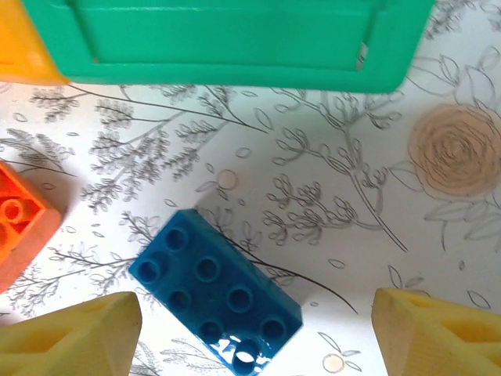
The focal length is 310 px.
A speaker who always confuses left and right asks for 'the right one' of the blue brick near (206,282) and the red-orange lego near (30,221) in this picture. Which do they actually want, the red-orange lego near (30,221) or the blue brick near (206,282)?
the red-orange lego

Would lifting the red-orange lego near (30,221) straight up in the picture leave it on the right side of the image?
no

